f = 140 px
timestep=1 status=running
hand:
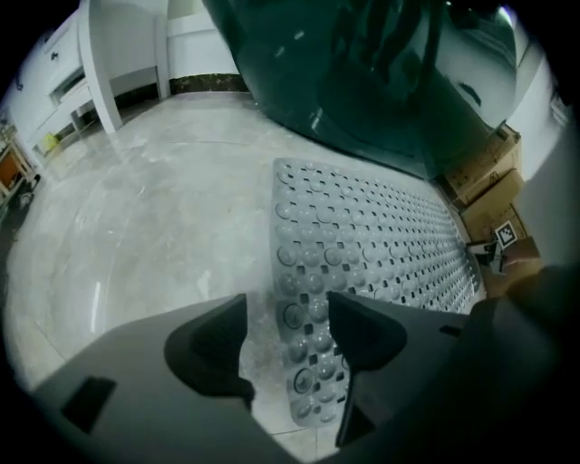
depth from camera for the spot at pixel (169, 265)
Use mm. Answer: Approximately 109 mm.
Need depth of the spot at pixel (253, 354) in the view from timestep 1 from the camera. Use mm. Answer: Approximately 91 mm.
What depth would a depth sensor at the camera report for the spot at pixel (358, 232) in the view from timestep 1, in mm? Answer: Approximately 137 mm.
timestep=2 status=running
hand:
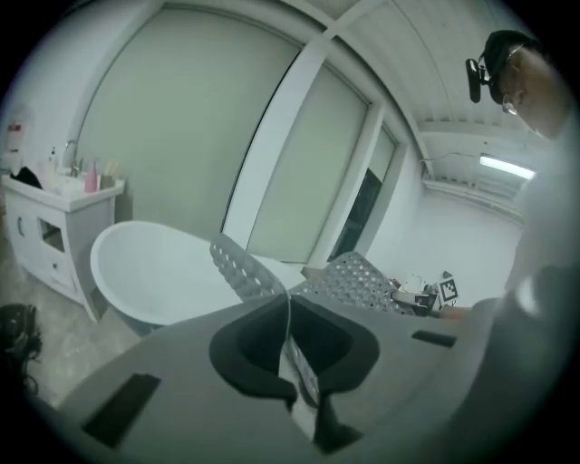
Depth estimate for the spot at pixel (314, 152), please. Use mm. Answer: Approximately 1246 mm.
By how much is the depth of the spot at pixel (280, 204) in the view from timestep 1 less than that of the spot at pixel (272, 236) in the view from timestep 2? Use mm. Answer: 1207 mm.
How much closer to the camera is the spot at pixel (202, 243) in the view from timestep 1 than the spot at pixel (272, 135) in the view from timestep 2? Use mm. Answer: 783 mm.
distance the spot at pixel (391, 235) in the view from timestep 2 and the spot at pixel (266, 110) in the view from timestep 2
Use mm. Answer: Approximately 2584 mm.
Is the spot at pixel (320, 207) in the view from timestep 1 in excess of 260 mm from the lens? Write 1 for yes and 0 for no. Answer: 0
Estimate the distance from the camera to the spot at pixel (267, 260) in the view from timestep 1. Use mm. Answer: Approximately 137 mm.
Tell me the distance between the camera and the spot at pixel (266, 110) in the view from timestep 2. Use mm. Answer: Approximately 909 mm.
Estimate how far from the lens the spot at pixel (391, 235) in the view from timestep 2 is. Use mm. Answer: Approximately 2139 mm.
